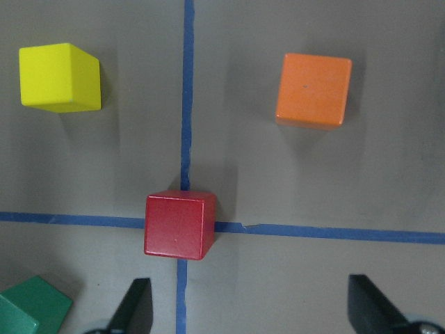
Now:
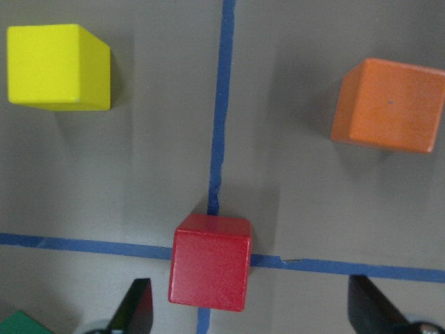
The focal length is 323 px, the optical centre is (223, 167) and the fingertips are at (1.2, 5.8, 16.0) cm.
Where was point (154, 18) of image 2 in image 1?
[131, 35]
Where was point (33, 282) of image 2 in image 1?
[45, 252]
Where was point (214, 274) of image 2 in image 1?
[180, 230]
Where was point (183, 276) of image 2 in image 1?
[155, 233]
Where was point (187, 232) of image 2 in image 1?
[157, 198]
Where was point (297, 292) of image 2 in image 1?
[257, 253]
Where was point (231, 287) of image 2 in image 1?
[193, 240]
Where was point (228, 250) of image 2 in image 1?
[189, 211]
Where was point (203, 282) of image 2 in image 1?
[171, 237]
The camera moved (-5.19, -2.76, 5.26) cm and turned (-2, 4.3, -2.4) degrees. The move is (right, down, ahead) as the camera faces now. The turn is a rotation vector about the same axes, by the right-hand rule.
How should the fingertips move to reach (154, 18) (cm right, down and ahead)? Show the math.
Same point in image 1: (131, 35)
Lens distortion: small
Without the rotation = (131, 35) rotated by (2, -4.3, 2.4) degrees = (109, 14)
Shift in x = 109 − 154 = -45 px
Pixels from centre = 109 − 223 = -114 px
Depth = (focal length × move right − pixels from centre × move ahead) / shift = (323 × (-5.19) − (-114) × 5.26) / (-45) = (-1676.37 − (-599.64)) / (-45) = -1076.73 / (-45) = 23.9 cm
Right of the camera = (x − centre x) × depth / focal length = (154 − 223) × 23.9 / 323 = -5.1 cm
Down from the camera = (y − centre y) × depth / focal length = (18 − 167) × 23.9 / 323 = -11.0 cm
From the fingertips = (right, down, depth) − fingertips = (-5.1, -11.0, 23.9) − (1.2, 5.8, 16.0) = (-6.3, -16.8, 7.9) cm
Would the fingertips close on that exact spot? no
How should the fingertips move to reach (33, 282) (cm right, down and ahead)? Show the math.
Same point in image 1: (45, 252)
Lens distortion: small
Without the rotation = (45, 252) rotated by (2, -4.3, 2.4) degrees = (10, 235)
Shift in y = 235 − 282 = -47 px
Pixels from centre = 235 − 167 = 68 px
Depth = (focal length × move down − pixels from centre × move ahead) / shift = (323 × (-2.76) − 68 × 5.26) / (-47) = (-891.48 − 357.68) / (-47) = -1249.16 / (-47) = 26.6 cm
Right of the camera ≈ -15.8 cm
Down from the camera ≈ 9.6 cm
From the fingertips = (right, down, depth) − fingertips = (-15.8, 9.6, 26.6) − (1.2, 5.8, 16.0) = (-17.0, 3.8, 10.6) cm
Would the fingertips close on that exact spot? no
